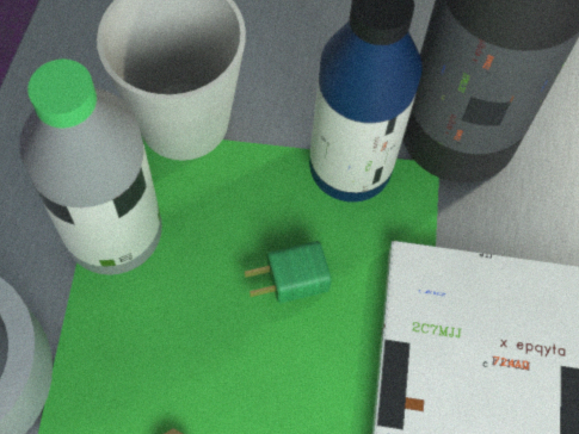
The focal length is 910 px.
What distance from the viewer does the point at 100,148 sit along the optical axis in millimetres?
440

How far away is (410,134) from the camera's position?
583 millimetres

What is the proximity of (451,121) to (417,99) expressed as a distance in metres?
0.030

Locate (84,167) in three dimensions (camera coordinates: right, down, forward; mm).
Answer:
(-101, -24, 441)

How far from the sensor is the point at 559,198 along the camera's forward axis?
591 millimetres

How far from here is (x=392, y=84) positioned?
0.466 metres

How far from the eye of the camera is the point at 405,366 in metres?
0.528

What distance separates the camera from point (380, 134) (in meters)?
0.502

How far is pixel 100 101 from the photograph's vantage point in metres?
0.439

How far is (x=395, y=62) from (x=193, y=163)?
0.181 meters

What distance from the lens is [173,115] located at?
1.697 ft

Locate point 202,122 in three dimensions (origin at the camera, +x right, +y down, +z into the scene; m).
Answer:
(-0.052, -0.056, 0.539)

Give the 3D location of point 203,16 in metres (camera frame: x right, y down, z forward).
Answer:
(-0.052, -0.123, 0.550)

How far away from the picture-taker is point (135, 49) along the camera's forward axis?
0.560 metres
